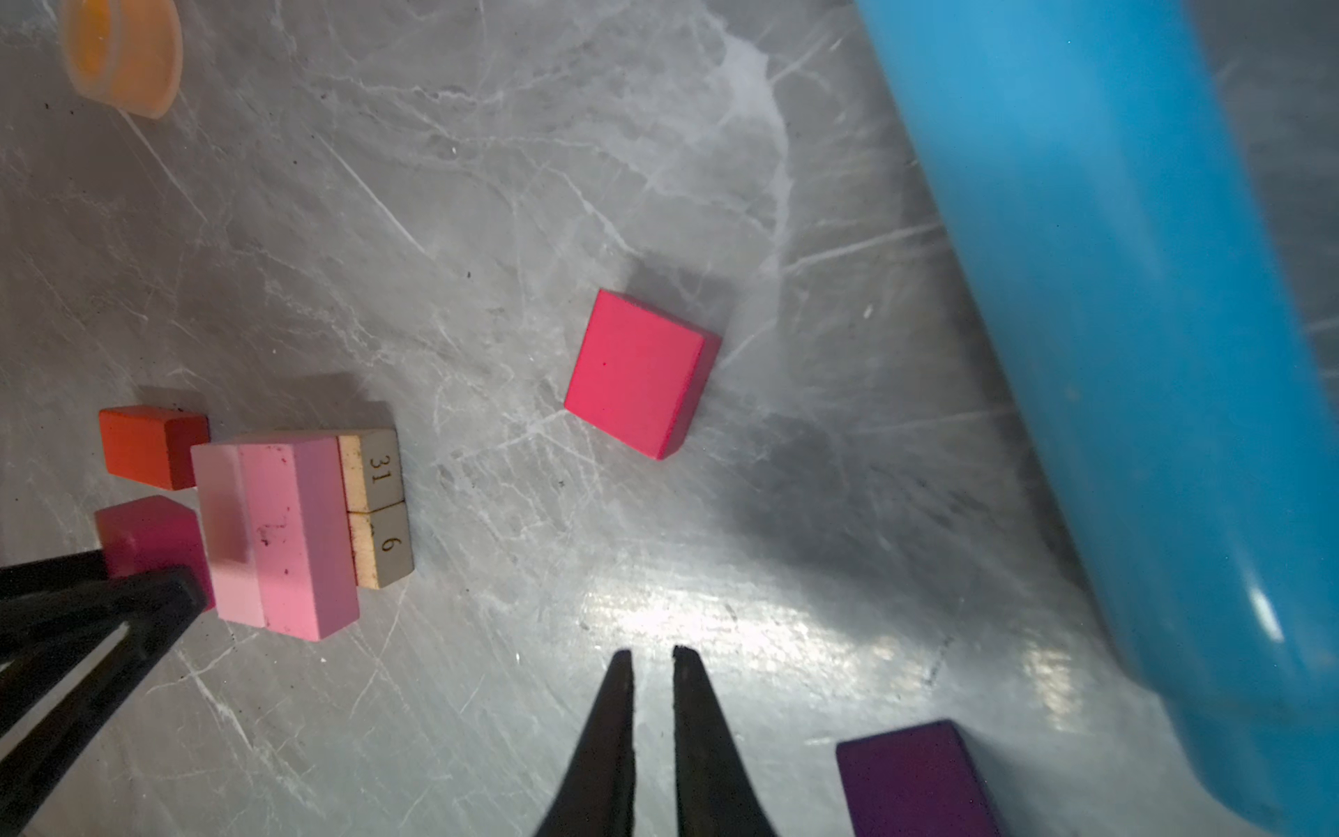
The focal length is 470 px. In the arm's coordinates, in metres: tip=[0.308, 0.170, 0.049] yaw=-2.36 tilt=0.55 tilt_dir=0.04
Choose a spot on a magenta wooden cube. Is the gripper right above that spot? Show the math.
Magenta wooden cube: at (146, 530)
Where the gripper would land: (705, 590)
Error right in the image ≈ -0.149 m
Error up in the image ≈ 0.014 m
Image right, in the arm's axes = (cos(yaw), sin(yaw)) = (cos(-2.36), sin(-2.36)) = (-0.710, -0.704)
Image up, in the arm's axes = (-sin(yaw), cos(yaw)) = (0.704, -0.710)
Move = error right × image right + error up × image up = -0.149 × (-0.710, -0.704) + 0.014 × (0.704, -0.710) = (0.116, 0.095) m
Target = tip + move = (0.308, 0.170) + (0.116, 0.095) = (0.424, 0.265) m
Distance to move = √(0.116² + 0.095²) = 0.150 m
Lined up (within 0.02 m)? 0.150 ≥ 0.02, so no
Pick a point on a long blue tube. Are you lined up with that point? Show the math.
Long blue tube: at (1062, 114)
Where the gripper would land: (705, 590)
Error right in the image ≈ 0.060 m
Error up in the image ≈ 0.090 m
Image right, in the arm's axes = (cos(yaw), sin(yaw)) = (cos(-2.36), sin(-2.36)) = (-0.710, -0.704)
Image up, in the arm's axes = (-sin(yaw), cos(yaw)) = (0.704, -0.710)
Move = error right × image right + error up × image up = 0.060 × (-0.710, -0.704) + 0.090 × (0.704, -0.710) = (0.021, -0.106) m
Target = tip + move = (0.308, 0.170) + (0.021, -0.106) = (0.329, 0.064) m
Distance to move = √(0.021² + (-0.106)²) = 0.108 m
Lined up (within 0.02 m)? 0.108 ≥ 0.02, so no
